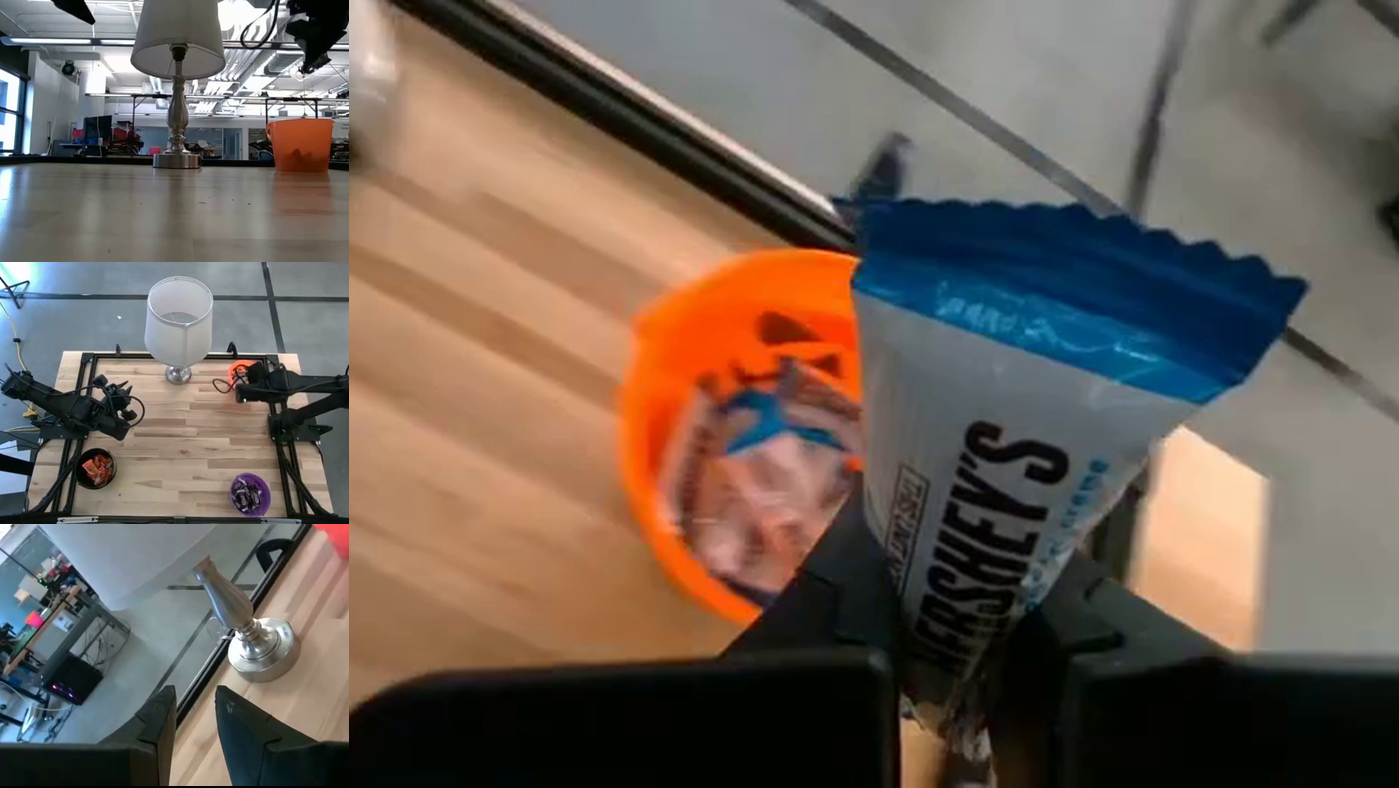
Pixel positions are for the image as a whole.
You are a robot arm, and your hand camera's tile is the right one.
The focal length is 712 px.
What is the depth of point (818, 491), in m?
0.301
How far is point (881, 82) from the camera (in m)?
1.917
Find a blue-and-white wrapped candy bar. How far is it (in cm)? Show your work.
Location: (1011, 417)
Endpoints: (855, 280), (1117, 499)
Span in pixels = √((1117 - 855)² + (499 - 280)²) = 341 px
Physical span ≈ 3.0 cm
Depth = focal length · physical span / span in pixels = 712 · 3.0 / 341 = 6.3 cm
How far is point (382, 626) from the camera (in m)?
0.270
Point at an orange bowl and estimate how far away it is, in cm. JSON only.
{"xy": [739, 469], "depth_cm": 29.2}
